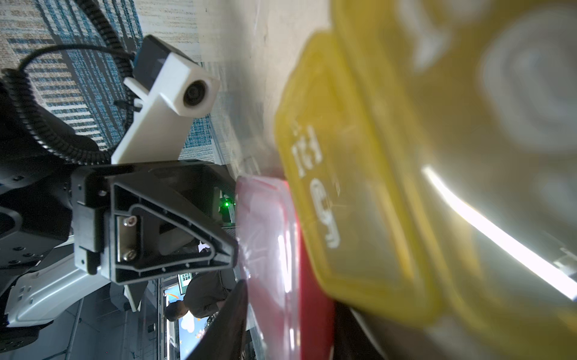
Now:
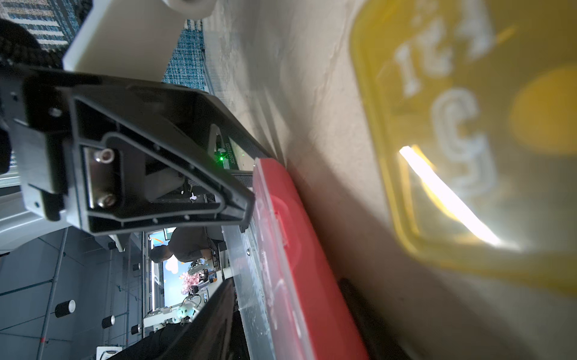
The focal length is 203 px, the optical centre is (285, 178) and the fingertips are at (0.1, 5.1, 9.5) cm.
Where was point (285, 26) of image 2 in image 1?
[262, 86]
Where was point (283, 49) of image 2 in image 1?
[263, 104]
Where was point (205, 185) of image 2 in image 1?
[199, 237]
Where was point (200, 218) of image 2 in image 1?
[198, 265]
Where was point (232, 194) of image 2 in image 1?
[221, 243]
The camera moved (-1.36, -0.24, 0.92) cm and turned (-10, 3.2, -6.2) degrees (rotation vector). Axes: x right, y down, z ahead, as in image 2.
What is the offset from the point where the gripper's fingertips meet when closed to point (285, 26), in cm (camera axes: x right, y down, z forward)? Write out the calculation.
Same point in image 1: (262, 86)
Lens distortion: small
With the camera's turn undone = (262, 86) rotated by (10, -3.2, 6.2) degrees = (261, 35)
Shift in x = 261 - 285 = -24 px
Pixels from centre = 261 - 285 = -24 px
Depth = (focal length * move right - pixels from centre * move ahead) / shift = (203 * (-1.36) - (-24) * 0.92) / (-24) = (-276.08 - (-22.08)) / (-24) = -254 / (-24) = 10.6 cm
Right of the camera ≈ 0.0 cm
Down from the camera ≈ -7.4 cm
Offset = (right, down, depth) - fingertips = (0.0, -7.4, 10.6) - (0.1, 5.1, 9.5) = (-0.1, -12.5, 1.1) cm
Between the fingers? no
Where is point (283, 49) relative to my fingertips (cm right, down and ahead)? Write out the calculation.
Same point in image 1: (263, 104)
Lens distortion: small
With the camera's turn undone = (263, 104) rotated by (10, -3.2, 6.2) degrees = (260, 57)
Shift in x = 260 - 283 = -23 px
Pixels from centre = 260 - 285 = -25 px
Depth = (focal length * move right - pixels from centre * move ahead) / shift = (203 * (-1.36) - (-25) * 0.92) / (-23) = (-276.08 - (-23)) / (-23) = -253.08 / (-23) = 11.0 cm
Right of the camera ≈ -0.1 cm
Down from the camera ≈ -6.5 cm
Offset = (right, down, depth) - fingertips = (-0.1, -6.5, 11.0) - (0.1, 5.1, 9.5) = (-0.2, -11.6, 1.5) cm
Between the fingers? no
